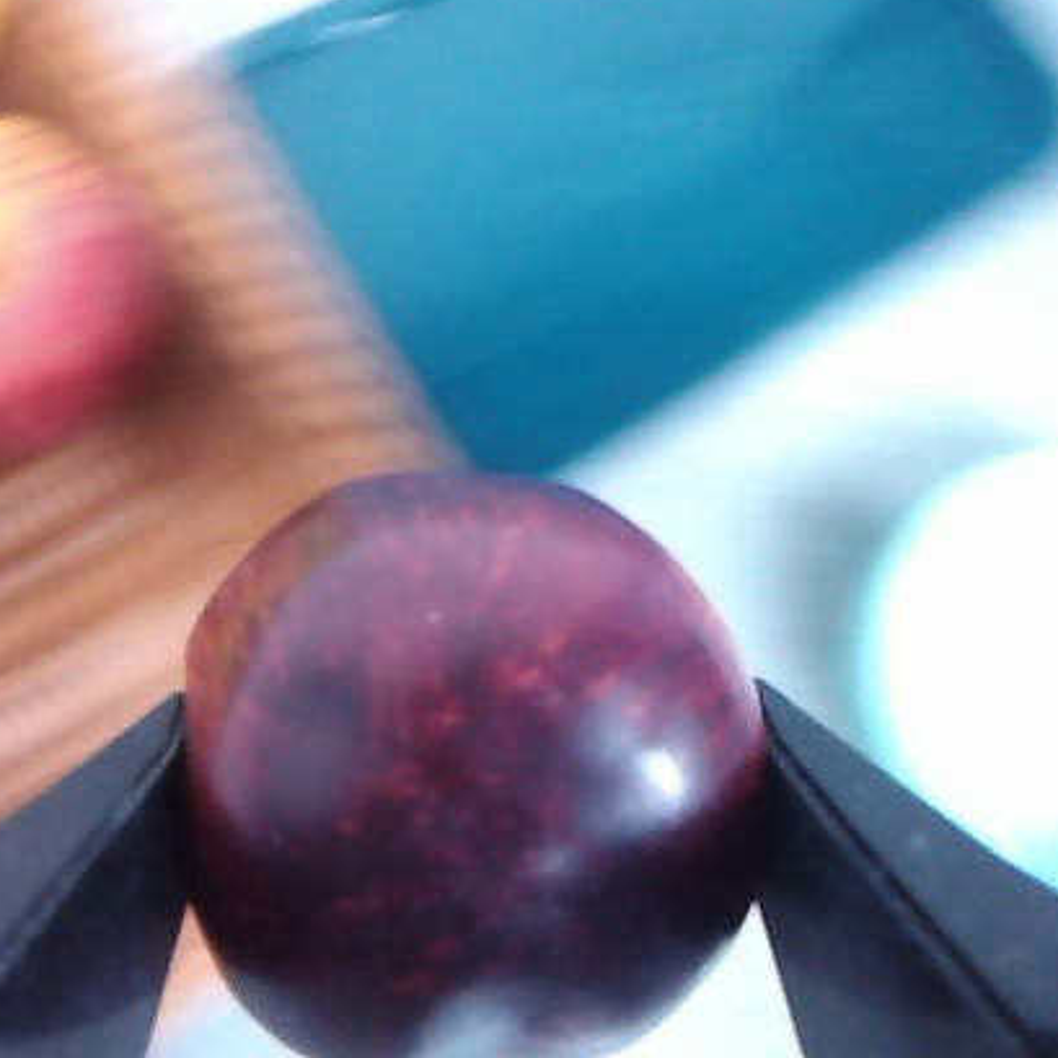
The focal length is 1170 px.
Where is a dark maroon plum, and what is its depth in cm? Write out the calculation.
Pixel: (482, 741)
Edges: (190, 765), (761, 765)
Size in pixels = 761 - 190 = 571 px
True size ≈ 4.9 cm
Depth = focal length × true size / size in pixels = 1170 × 4.9 / 571 = 10.0 cm
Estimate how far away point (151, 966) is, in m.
0.102
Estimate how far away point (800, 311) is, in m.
0.352
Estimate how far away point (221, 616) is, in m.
0.111
